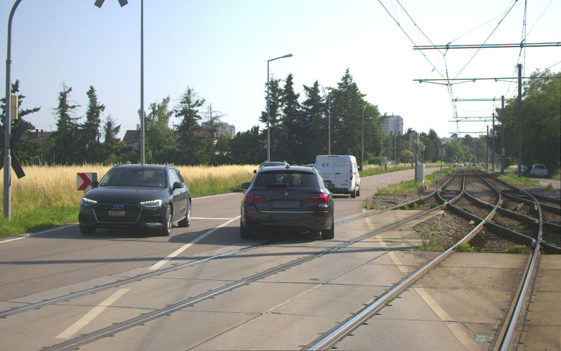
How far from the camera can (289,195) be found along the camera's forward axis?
18633 millimetres

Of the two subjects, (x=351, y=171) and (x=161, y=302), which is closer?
(x=161, y=302)

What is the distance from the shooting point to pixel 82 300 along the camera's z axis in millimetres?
11056

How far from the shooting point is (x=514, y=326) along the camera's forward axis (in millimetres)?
9446

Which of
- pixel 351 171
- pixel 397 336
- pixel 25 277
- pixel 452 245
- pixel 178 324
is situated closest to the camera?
pixel 397 336

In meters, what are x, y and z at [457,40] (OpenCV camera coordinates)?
(8.90, -6.48, 49.83)

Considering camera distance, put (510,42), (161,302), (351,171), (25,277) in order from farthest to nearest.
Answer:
(510,42), (351,171), (25,277), (161,302)

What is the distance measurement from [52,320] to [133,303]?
1290mm

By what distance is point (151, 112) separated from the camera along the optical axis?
3670 cm

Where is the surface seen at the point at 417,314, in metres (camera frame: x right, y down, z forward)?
(1.38, 1.41, 9.98)

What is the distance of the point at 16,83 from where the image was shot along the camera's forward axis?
2240 centimetres

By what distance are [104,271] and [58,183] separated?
1657cm

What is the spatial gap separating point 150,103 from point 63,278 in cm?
2415

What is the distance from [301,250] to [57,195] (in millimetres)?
13978

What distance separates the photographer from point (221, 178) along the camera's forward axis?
54056 millimetres

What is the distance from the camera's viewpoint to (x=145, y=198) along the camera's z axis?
20.5 meters

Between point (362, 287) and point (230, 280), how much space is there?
1784 mm

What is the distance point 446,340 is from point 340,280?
4252mm

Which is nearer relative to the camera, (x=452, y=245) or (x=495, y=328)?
(x=495, y=328)

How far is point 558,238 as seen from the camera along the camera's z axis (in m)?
22.5

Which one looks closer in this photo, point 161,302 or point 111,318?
point 111,318

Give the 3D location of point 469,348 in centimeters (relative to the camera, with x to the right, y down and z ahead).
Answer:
(159, 145, 832)

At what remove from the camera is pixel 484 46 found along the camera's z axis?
4961 cm
